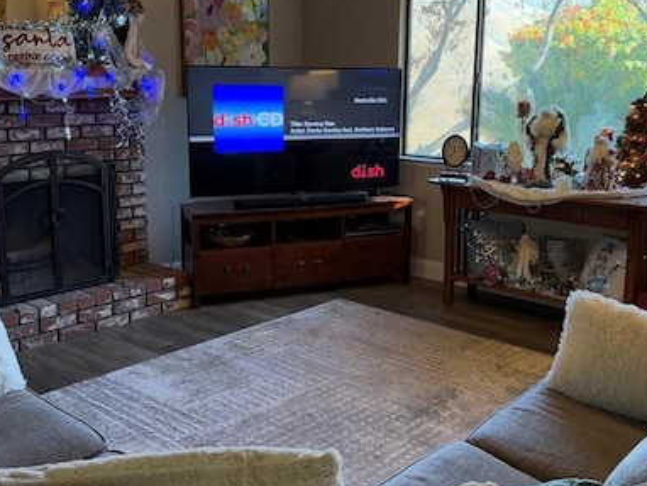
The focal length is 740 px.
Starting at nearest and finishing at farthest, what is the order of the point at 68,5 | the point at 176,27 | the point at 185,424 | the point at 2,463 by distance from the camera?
1. the point at 2,463
2. the point at 185,424
3. the point at 68,5
4. the point at 176,27

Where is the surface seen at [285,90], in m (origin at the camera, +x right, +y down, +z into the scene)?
(-0.25, -1.02, 4.90)

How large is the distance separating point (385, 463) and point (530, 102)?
2.81 metres

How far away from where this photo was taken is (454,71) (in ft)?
17.0

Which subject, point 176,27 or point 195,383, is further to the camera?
point 176,27

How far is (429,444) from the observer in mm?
3005

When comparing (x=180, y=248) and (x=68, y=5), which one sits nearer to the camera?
(x=68, y=5)

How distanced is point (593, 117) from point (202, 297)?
108 inches

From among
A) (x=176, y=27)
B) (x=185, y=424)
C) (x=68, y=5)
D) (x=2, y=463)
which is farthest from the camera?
(x=176, y=27)

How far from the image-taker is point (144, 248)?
492 cm

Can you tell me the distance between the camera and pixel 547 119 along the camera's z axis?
4373 millimetres

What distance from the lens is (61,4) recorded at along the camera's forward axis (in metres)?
4.25

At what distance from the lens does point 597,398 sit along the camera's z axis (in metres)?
2.18

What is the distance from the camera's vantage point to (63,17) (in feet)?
13.6

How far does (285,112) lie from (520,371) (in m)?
2.31

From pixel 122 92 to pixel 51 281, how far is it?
1.20 m

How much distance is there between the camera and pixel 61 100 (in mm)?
4306

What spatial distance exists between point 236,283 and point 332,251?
2.31 ft

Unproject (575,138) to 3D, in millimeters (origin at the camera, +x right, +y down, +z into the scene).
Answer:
(1614, -674, 4630)

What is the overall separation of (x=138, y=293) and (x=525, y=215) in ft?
7.89

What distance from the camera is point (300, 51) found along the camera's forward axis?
19.3 ft

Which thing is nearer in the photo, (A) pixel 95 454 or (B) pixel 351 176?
(A) pixel 95 454

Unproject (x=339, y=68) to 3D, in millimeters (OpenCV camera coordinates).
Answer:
(115, -1223, 5112)
